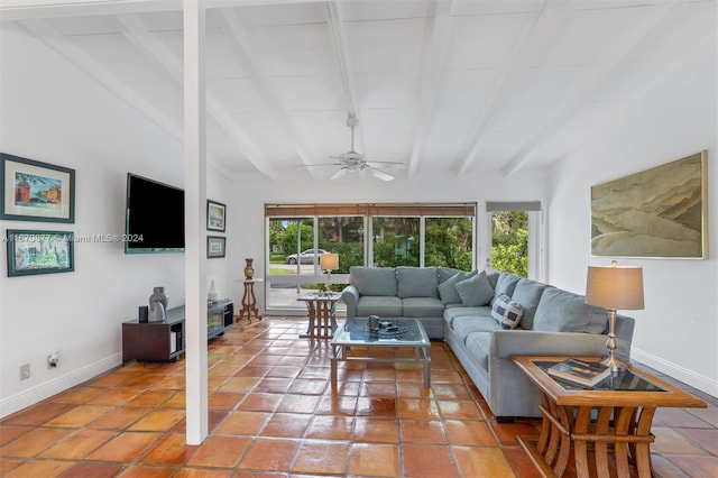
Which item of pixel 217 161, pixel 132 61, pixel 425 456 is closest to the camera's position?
pixel 425 456

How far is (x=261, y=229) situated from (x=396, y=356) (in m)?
3.46

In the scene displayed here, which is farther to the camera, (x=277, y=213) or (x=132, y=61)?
(x=277, y=213)

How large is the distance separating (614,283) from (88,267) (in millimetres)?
4163

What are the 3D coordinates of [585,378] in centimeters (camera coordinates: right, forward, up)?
(121, 185, -75)

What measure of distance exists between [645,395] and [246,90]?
12.7 feet

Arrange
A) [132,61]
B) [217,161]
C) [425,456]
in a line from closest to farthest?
1. [425,456]
2. [132,61]
3. [217,161]

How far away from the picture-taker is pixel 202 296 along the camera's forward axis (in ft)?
7.30

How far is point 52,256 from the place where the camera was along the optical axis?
2854 mm

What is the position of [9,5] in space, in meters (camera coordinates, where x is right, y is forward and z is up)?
(-2.25, 2.22, 1.51)

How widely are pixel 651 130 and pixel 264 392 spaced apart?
14.9ft

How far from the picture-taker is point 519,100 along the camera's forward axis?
3.62 metres

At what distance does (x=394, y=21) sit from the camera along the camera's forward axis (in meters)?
2.58

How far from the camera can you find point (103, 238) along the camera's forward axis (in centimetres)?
339

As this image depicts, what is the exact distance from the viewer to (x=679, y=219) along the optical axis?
3156 mm

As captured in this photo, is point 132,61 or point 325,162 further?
point 325,162

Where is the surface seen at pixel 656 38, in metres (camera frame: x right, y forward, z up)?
(2.41, 2.79, 1.62)

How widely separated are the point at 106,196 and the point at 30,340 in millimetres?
1407

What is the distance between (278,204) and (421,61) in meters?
3.86

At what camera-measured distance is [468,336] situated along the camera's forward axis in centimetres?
322

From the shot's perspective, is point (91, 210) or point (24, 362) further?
point (91, 210)

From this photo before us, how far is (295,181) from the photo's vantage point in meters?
6.14

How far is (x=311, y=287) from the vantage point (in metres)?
6.21
